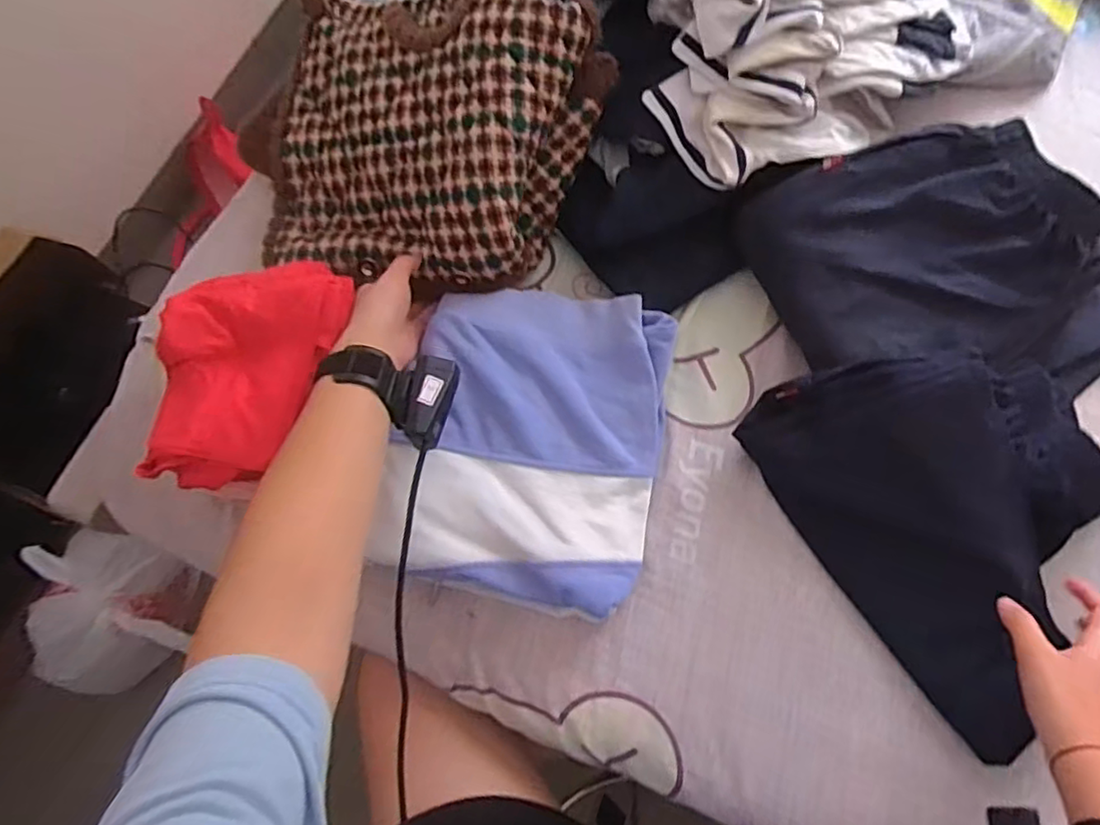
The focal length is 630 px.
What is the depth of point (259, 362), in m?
0.490
